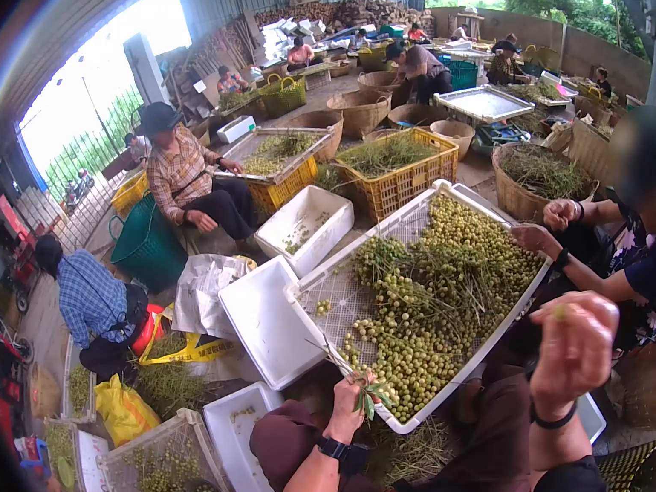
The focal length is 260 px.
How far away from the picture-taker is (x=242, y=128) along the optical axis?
304.0 cm

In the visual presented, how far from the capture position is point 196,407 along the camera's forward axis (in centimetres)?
91.0

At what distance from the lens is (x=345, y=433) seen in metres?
0.396

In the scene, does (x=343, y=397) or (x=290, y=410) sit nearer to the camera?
(x=343, y=397)

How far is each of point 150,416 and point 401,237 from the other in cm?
140.7

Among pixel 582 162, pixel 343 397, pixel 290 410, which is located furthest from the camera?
pixel 582 162

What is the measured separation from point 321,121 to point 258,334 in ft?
5.855

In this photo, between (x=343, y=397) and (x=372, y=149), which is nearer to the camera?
(x=343, y=397)

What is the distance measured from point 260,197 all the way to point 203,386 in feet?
3.817

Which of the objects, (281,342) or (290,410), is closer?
(290,410)

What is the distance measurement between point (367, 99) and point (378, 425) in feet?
8.699

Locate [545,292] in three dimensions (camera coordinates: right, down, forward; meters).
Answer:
(0.668, 0.138, 0.593)

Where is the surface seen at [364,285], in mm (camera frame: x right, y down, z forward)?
(118, 128, 844)

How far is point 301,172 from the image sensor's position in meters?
1.622

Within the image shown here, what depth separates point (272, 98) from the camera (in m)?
3.007

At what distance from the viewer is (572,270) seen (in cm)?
47.6

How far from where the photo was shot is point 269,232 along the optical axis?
1.370 meters

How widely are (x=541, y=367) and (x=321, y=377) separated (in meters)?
1.012

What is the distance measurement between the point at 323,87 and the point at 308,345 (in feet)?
13.784

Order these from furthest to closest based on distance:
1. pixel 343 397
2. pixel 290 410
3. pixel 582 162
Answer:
pixel 582 162 > pixel 290 410 > pixel 343 397

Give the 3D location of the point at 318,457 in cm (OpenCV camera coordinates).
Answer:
(-3.2, 37.9, 35.8)

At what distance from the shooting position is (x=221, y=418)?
0.862 m

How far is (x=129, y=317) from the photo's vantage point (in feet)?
3.278
